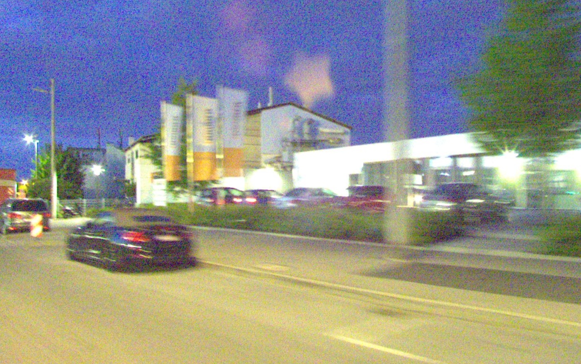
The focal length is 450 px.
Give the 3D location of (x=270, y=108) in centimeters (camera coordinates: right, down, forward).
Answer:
(-243, -883, 5665)

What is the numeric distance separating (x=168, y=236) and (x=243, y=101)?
1272 cm

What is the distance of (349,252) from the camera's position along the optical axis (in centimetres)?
1166

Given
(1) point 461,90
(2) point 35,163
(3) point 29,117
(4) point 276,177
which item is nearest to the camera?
(1) point 461,90

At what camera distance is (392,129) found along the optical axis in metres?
9.92

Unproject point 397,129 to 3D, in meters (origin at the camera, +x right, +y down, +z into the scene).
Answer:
(2.37, -1.13, 9.87)

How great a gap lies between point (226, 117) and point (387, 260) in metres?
12.9

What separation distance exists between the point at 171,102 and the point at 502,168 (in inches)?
827

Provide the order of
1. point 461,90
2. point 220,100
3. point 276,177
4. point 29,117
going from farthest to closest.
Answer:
1. point 276,177
2. point 220,100
3. point 29,117
4. point 461,90

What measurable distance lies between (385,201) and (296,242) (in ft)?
21.2

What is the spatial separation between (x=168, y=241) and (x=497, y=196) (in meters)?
12.2

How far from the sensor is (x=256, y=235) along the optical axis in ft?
54.5

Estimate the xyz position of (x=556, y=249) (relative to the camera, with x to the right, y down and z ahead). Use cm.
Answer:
(569, 139, 938)

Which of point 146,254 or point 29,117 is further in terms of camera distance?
point 29,117

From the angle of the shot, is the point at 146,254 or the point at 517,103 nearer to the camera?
the point at 146,254

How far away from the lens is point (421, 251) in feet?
37.0

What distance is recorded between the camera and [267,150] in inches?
2222

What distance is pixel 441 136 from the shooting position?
26.8 metres

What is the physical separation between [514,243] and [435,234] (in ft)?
7.30

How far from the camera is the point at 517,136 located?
1356 cm

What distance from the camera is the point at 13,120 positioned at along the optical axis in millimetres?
15939

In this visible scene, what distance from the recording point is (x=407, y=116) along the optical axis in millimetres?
10027

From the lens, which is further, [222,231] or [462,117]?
[222,231]
